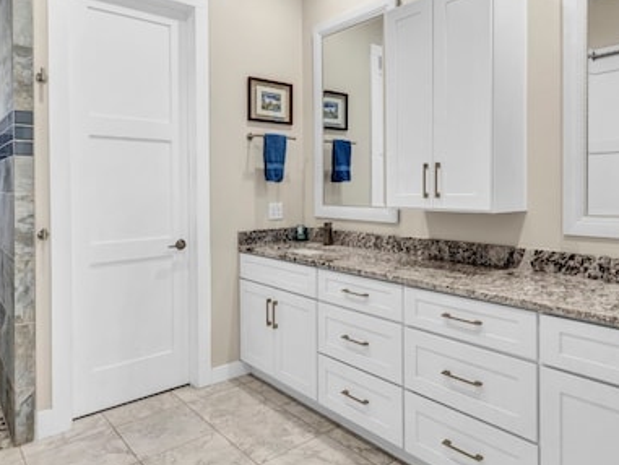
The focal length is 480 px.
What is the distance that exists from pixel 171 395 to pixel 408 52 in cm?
240

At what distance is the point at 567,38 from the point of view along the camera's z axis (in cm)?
196

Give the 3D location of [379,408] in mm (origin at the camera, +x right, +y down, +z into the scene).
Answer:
(324, 798, 2245)

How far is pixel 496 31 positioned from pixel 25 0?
2.23 metres

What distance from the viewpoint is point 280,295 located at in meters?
2.84

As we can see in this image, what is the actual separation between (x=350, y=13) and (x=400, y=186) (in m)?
1.29

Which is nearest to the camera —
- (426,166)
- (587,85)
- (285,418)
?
(587,85)

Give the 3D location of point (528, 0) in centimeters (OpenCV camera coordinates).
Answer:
(101, -107, 209)

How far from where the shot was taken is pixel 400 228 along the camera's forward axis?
2832 mm

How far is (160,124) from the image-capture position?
2.92 meters

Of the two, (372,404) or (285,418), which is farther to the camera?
(285,418)

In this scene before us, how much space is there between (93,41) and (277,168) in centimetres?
128

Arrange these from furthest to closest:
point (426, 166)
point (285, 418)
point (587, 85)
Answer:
point (285, 418) → point (426, 166) → point (587, 85)

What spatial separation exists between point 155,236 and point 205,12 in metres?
1.42

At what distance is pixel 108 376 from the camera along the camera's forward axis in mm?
2851

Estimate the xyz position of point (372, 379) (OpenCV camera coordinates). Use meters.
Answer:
(0.30, 0.67, 2.27)

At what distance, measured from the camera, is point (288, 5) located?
3.32 m

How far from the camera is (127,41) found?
2.77 meters

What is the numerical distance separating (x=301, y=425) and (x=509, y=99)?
6.33ft

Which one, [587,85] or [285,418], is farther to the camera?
[285,418]

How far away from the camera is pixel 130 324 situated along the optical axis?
2921mm

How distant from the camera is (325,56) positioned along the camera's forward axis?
126 inches

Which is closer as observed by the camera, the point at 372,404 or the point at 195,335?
the point at 372,404
